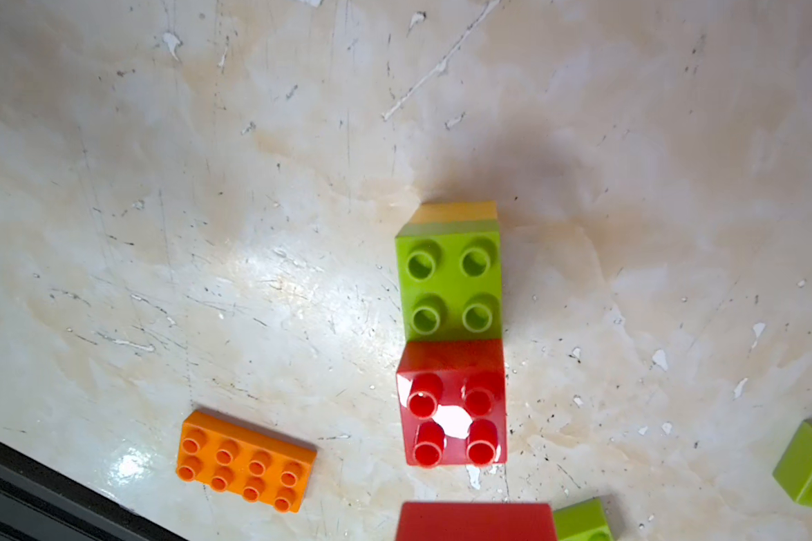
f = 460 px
Input: How much distance separates the camera from the orange brick at (231, 457)? (in mm) Format: JSON
Output: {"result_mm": 223}
Input: How wide does the hand have to open to take the orange brick at (231, 457)? (in mm) Format: JSON
Output: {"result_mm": 33}
Input: What's the biggest dimension of the orange brick at (231, 457)? (in mm) Format: JSON
Output: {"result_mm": 63}
